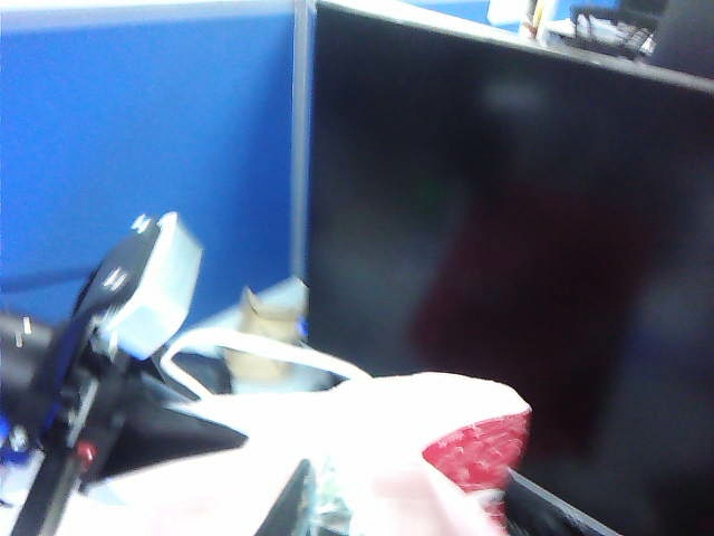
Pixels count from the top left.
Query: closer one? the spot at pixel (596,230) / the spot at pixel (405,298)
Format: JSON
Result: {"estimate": "spot at pixel (596,230)"}
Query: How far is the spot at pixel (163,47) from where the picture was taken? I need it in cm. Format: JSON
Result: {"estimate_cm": 55.3}
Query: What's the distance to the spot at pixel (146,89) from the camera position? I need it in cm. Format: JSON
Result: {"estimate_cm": 56.2}
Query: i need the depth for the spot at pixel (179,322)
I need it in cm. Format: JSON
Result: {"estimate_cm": 21.0}
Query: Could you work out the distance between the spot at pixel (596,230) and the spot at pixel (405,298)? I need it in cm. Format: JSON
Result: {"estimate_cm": 17.8}
